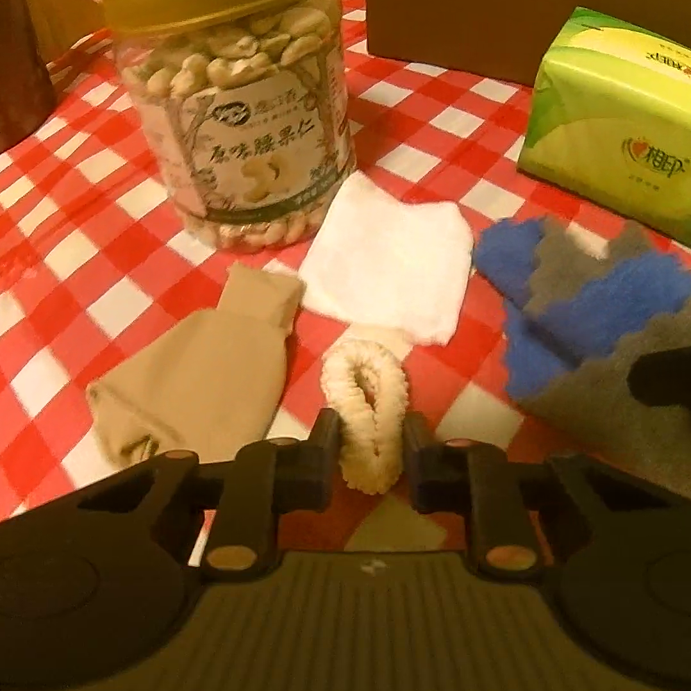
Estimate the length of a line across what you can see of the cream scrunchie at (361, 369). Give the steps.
Physical span ≈ 5.3 cm
Edge pixels: (353, 340), (389, 488)
Apparent span = √((389 - 353)² + (488 - 340)²) = 152 px
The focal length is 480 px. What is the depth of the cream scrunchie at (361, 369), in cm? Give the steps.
Depth = focal length × physical span / apparent span = 480 × 5.3 / 152 = 16.7 cm
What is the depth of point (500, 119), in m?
0.286
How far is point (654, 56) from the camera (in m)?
0.186
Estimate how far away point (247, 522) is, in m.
0.069
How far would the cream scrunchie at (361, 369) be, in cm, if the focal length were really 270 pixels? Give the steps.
Depth = focal length × physical span / apparent span = 270 × 5.3 / 152 = 9.4 cm
